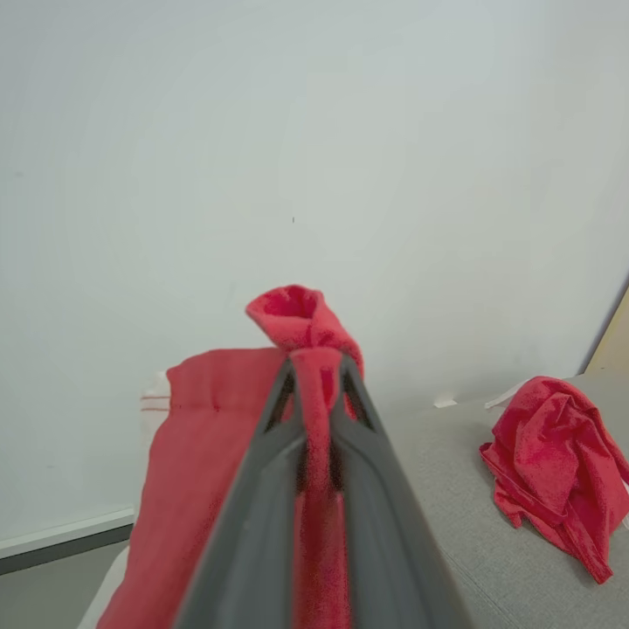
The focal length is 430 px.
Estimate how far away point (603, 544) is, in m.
0.458
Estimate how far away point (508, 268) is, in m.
1.029
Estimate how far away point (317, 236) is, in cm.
70.2
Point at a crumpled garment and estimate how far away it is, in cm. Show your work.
Pixel: (560, 472)
Endpoints: (534, 527), (603, 424)
Size in pixels = sqrt((603 - 534)^2 + (527 - 424)^2) = 124 px
Physical size ≈ 14.8 cm
Distance from the camera = focal length * physical size / size in pixels = 430 * 14.8 / 124 = 51.3 cm
